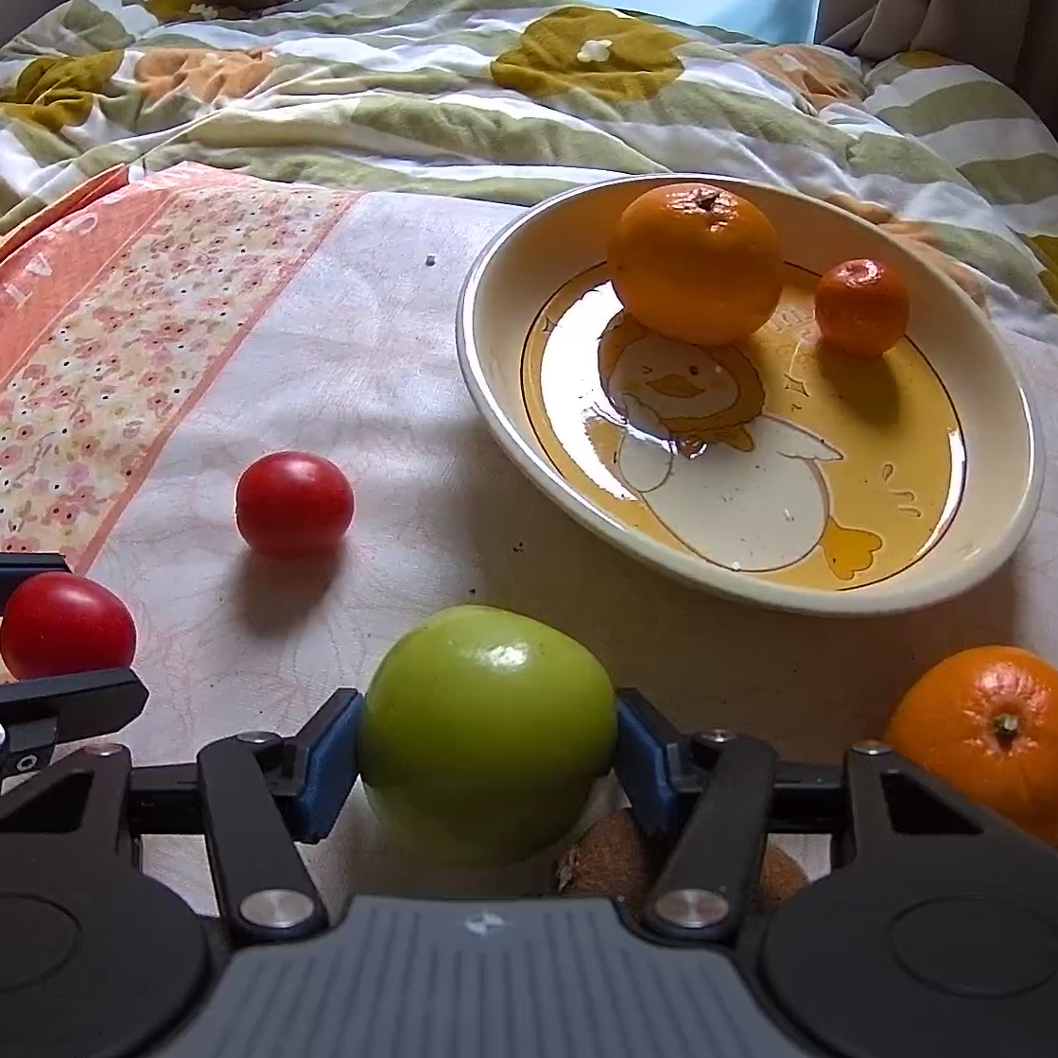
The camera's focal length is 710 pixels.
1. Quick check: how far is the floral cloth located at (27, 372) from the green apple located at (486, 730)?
27.6 cm.
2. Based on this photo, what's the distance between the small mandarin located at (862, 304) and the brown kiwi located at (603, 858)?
20.9 cm.
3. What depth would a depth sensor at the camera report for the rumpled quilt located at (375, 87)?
78.7 cm.
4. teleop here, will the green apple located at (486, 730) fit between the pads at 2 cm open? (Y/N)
N.
